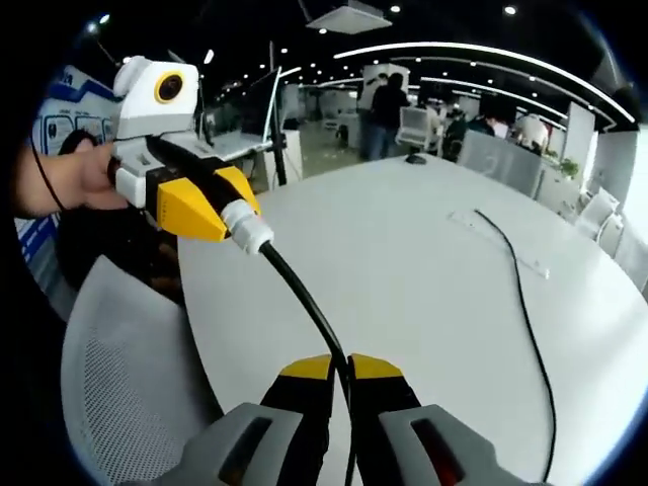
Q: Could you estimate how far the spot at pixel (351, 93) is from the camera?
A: Roughly 3.69 m from the viewpoint.
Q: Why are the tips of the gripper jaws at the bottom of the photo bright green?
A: They aren't green; the tips of those jaws are yellow.
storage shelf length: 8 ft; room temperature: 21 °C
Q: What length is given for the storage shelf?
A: The storage shelf's length is given as 8 ft.
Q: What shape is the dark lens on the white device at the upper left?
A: Round
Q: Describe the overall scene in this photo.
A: A wide-angle view shows a bright open-plan office with people in the background and strip lights on a dark ceiling. In the foreground, gripper jaws with yellow tips hold a black cord over a big pale tabletop. At the left, a hand holds a second white, black and yellow device that also grips the cord.
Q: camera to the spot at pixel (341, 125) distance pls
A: It's 3.90 m away.
